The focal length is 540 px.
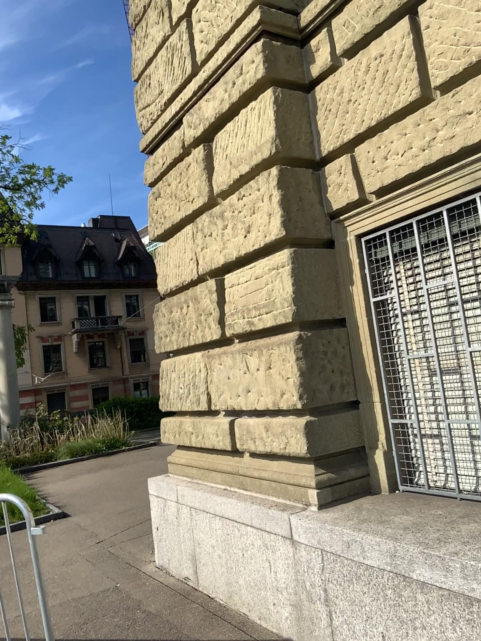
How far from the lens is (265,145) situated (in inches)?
134

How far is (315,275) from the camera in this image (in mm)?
3260

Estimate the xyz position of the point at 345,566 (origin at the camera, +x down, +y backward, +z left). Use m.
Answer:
(1.22, -2.58, -0.51)

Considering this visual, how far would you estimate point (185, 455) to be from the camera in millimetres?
4332

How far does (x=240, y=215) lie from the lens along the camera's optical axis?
355 cm

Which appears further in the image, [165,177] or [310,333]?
[165,177]

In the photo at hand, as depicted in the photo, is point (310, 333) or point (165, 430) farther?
point (165, 430)

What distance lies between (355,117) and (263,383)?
1668 millimetres

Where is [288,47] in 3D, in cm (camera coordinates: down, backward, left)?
(-166, -335, -30)

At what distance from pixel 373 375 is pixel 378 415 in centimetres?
24

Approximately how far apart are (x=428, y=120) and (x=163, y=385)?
298 centimetres

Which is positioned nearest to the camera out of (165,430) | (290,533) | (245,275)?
(290,533)

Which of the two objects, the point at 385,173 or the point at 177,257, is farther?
the point at 177,257

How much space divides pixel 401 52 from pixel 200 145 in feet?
5.37

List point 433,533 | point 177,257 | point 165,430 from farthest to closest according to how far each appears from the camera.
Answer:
point 165,430 > point 177,257 > point 433,533

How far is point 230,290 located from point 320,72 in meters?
1.48

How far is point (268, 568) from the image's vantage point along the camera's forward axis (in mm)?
3137

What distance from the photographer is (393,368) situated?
3207 mm

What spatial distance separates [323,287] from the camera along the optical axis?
10.7 ft

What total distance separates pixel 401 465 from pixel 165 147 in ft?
9.95

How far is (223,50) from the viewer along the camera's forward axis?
371 cm

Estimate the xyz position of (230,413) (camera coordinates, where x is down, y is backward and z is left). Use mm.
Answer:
(684, -3676, 61)

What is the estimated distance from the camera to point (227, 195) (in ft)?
12.0
